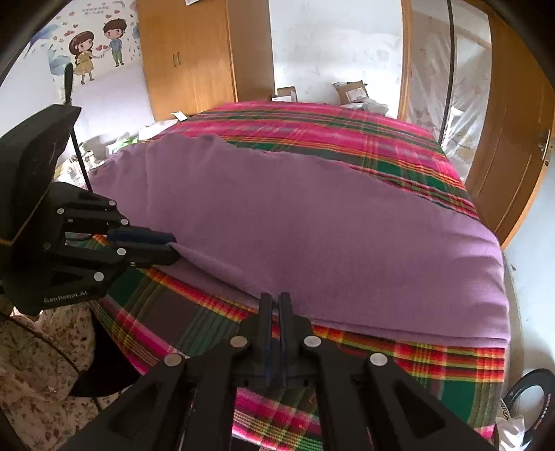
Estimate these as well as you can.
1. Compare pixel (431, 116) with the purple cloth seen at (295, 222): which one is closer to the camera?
The purple cloth seen at (295, 222).
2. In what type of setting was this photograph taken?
An indoor room.
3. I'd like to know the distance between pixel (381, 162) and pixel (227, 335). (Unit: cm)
30.8 centimetres.
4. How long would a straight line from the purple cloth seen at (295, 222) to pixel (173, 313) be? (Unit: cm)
11.7 centimetres.
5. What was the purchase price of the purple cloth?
Cannot be determined from the photo.
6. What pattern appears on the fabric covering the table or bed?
A plaid pattern.
